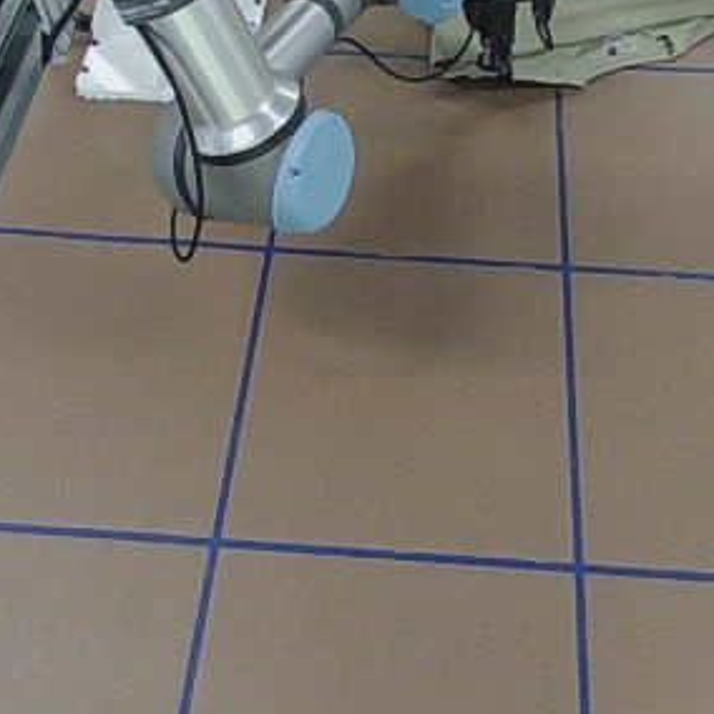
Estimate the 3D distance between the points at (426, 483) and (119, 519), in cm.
34.7
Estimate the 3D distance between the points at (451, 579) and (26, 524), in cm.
47.6
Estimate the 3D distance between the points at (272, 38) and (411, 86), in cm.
41.2
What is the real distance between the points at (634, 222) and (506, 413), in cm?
36.0
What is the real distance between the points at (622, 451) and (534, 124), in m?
0.536
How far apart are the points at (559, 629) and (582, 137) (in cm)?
72.0
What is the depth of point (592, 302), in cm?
121.1
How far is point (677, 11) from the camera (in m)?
1.534
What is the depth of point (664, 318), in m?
1.198
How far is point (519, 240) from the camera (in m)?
1.270
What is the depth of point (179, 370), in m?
1.149
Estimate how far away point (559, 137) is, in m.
1.382
